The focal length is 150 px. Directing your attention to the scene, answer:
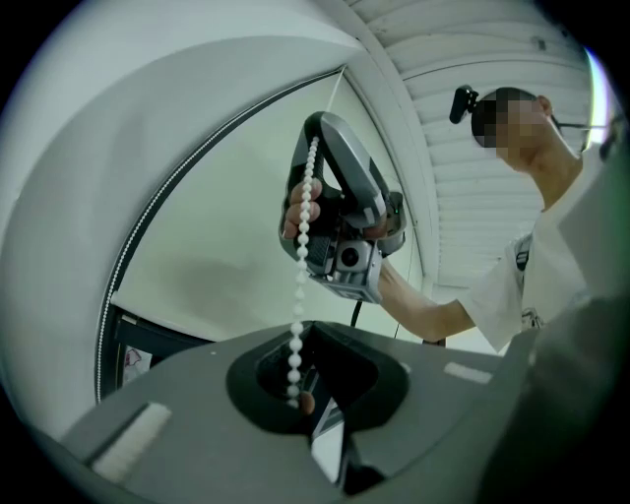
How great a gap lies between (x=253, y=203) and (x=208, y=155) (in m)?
0.130

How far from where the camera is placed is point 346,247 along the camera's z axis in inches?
5.74

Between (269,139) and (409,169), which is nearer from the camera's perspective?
(269,139)

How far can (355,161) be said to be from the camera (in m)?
0.104

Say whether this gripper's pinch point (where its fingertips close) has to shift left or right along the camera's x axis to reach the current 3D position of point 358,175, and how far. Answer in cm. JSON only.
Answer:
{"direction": "right", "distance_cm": 3.1}

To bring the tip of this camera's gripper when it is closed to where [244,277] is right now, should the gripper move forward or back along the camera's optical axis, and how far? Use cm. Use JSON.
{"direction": "forward", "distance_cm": 16.2}

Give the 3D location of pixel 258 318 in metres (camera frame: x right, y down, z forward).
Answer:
(-0.114, 0.146, 0.289)

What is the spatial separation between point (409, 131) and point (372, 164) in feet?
3.940

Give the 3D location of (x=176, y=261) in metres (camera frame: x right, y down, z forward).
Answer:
(-0.216, 0.018, 0.188)

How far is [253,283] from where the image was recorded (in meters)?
0.285

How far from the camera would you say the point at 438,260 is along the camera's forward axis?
2131 millimetres

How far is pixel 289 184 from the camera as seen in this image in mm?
128

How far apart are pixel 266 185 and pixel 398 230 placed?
27.7 centimetres

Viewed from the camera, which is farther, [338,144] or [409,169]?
[409,169]

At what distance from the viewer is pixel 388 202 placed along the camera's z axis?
0.152m

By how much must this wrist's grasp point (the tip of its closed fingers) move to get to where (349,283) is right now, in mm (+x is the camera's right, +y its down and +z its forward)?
(30, -19, 34)

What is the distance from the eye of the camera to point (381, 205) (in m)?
0.137

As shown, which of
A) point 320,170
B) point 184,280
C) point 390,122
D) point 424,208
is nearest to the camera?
point 320,170

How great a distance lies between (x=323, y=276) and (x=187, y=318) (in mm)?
242

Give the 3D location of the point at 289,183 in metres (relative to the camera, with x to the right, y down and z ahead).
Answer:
(-0.020, -0.061, 0.128)

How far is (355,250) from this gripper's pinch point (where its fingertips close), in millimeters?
70

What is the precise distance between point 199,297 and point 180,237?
105 millimetres

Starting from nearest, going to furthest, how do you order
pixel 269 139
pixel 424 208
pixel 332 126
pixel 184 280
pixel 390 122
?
pixel 332 126 → pixel 184 280 → pixel 269 139 → pixel 390 122 → pixel 424 208

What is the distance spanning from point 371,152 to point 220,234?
0.848 m

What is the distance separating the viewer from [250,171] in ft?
0.903

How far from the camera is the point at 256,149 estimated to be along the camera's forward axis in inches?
11.03

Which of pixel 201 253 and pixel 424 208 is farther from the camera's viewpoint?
pixel 424 208
